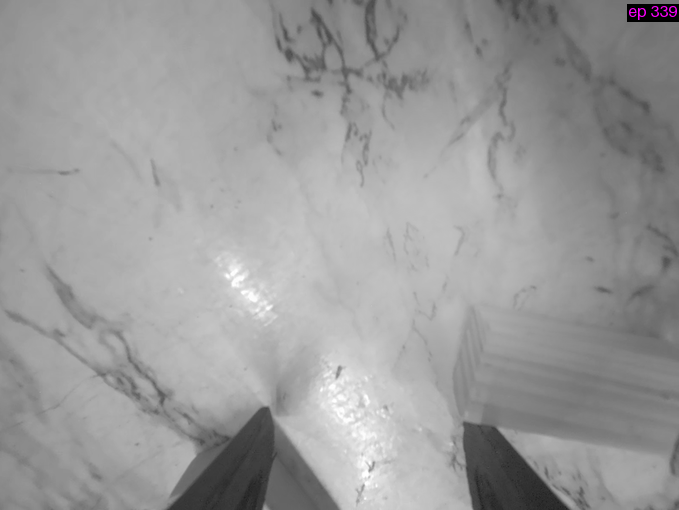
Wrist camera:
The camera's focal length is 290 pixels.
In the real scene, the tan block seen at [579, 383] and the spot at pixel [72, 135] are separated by 5.9 inches, point to point.
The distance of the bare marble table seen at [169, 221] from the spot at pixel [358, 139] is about 2.4 inches.
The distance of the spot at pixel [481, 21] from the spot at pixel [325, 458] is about 5.3 inches.
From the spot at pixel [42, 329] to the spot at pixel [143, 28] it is 3.8 inches.
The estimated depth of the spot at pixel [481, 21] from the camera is 2.6 inches.
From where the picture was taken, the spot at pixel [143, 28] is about 3.0 inches away.
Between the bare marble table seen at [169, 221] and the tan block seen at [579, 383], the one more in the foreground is the tan block.
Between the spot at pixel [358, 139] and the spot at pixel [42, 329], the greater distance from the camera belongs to the spot at pixel [42, 329].
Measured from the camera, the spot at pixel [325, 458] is 4.2 inches away.
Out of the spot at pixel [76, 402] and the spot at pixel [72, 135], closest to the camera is the spot at pixel [72, 135].
